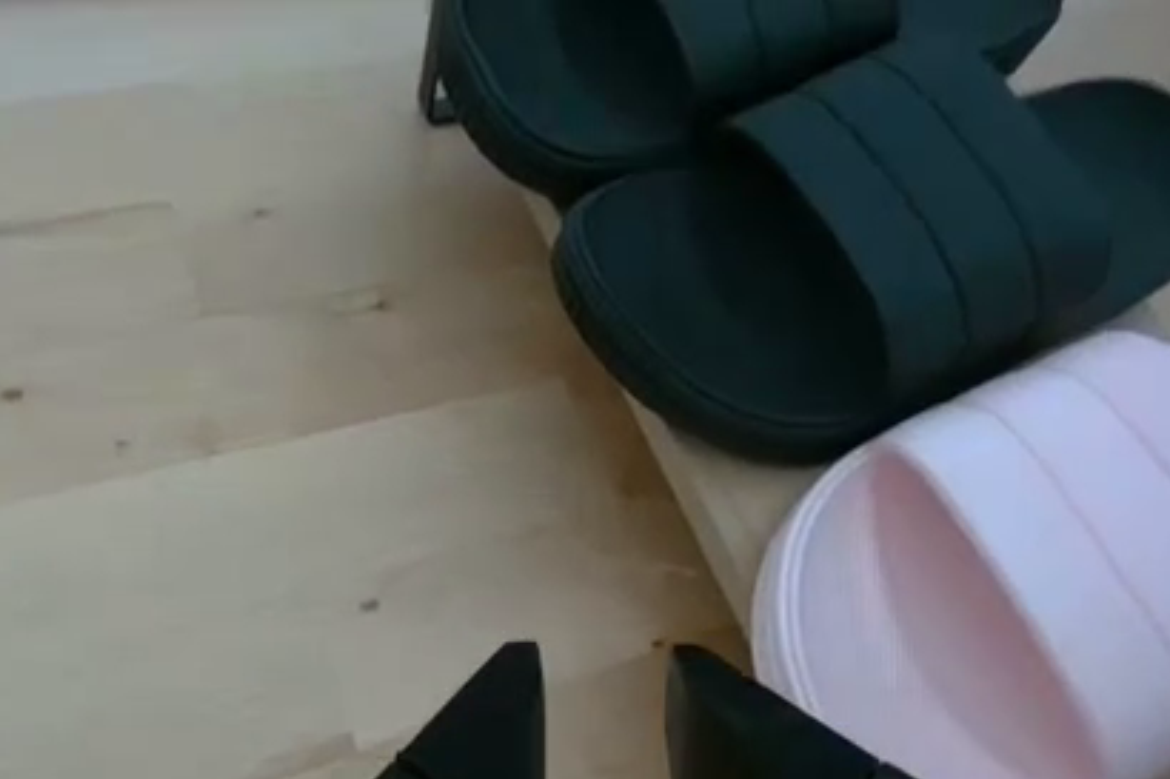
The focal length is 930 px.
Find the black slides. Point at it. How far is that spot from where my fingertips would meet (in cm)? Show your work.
Where the fingertips would meet: pixel (607, 676), depth ≈ 11.0 cm
Black slides: pixel (886, 221), depth ≈ 22.3 cm
Ahead = object depth - fingertip depth = 22.3 - 11.0 = 11.3 cm
Right of the fingertips ≈ 7.8 cm
Down from the fingertips ≈ -9.0 cm
Straight-line distance = √(ahead² + right² + down²) = √(11.3² + 7.8² + (-9.0)²) = 16.4 cm
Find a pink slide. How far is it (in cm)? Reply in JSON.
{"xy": [1085, 566], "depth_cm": 19.6}
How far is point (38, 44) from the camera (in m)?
0.308
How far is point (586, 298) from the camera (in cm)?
22.6
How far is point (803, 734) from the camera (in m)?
0.081
